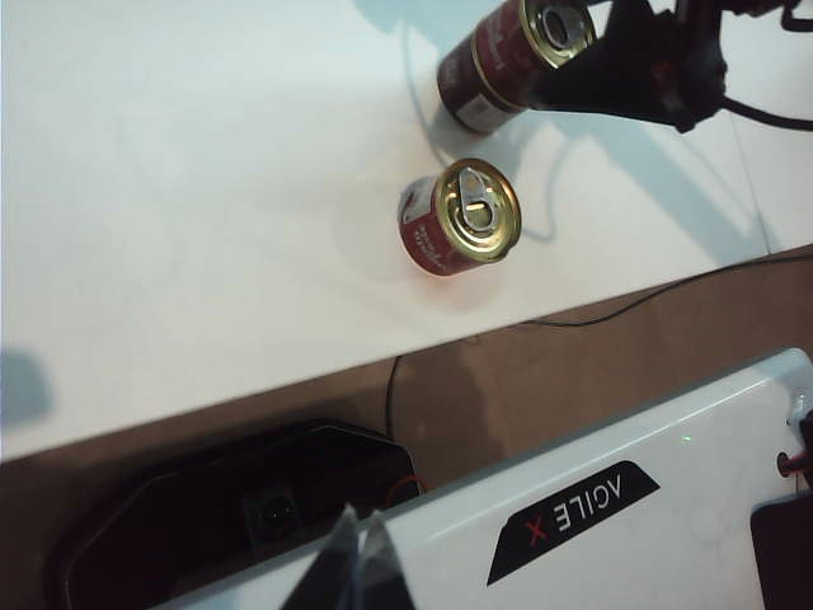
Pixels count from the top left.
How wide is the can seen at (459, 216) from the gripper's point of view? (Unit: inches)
2.5 in
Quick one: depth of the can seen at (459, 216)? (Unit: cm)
28.4 cm
